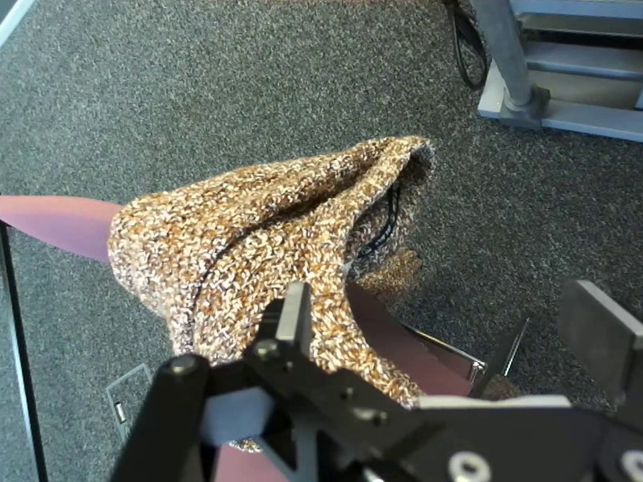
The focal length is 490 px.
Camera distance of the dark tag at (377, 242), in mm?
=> About 327 millimeters from the camera.
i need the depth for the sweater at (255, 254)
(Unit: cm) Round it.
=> It's roughly 30 centimeters from the lens.
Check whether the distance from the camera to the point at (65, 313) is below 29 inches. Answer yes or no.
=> No.
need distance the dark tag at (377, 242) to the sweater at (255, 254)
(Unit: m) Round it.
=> Best guess: 0.08 meters.
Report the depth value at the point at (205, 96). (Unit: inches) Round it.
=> It's 56 inches away.
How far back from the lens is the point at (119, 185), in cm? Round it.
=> The camera is 159 centimeters from the point at (119, 185).
